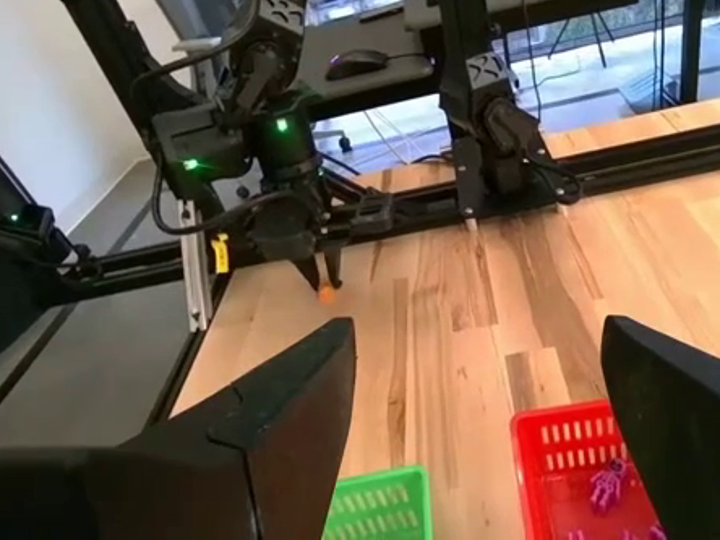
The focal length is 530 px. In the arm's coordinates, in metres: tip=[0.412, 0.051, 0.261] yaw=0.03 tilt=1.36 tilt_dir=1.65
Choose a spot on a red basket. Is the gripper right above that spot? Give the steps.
Red basket: pixel (568, 441)
Going straight down, the gripper lands: below the image
Offset right in the image ≈ 0.025 m
Offset up in the image ≈ 0.140 m
Image right, in the arm's axes = (cos(yaw), sin(yaw)) = (cos(0.03), sin(0.03)) = (1.000, 0.030)
Image up, in the arm's axes = (-sin(yaw), cos(yaw)) = (-0.030, 1.000)
Move = offset right · image right + offset up · image up = 0.025 · (1.000, 0.030) + 0.140 · (-0.030, 1.000) = (0.021, 0.141) m
New position = tip + move = (0.412, 0.051) + (0.021, 0.141) = (0.433, 0.192) m
Length of the move = √(0.021² + 0.141²) = 0.143 m
Lined up (within 0.02 m)? 0.143 ≥ 0.02, so no
